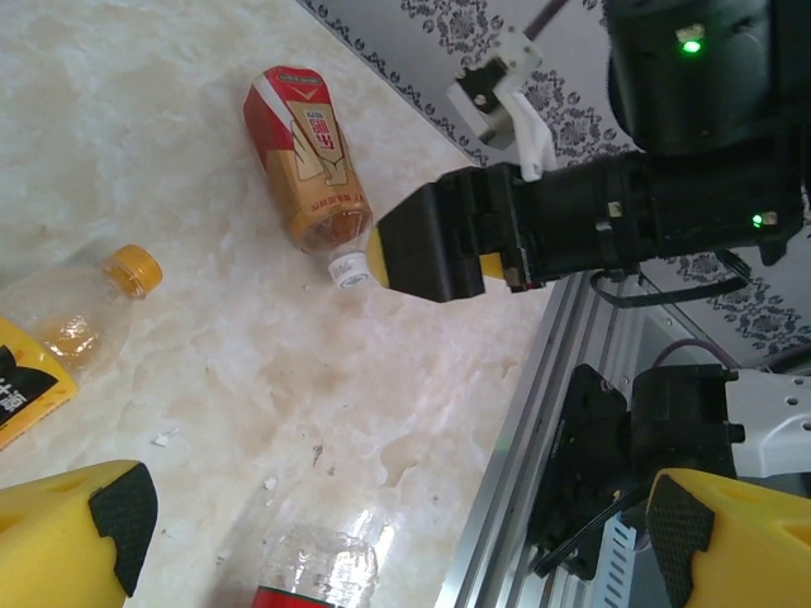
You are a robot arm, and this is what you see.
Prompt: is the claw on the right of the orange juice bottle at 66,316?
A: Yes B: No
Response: A: Yes

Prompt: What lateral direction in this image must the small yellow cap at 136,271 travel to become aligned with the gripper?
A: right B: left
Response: A: right

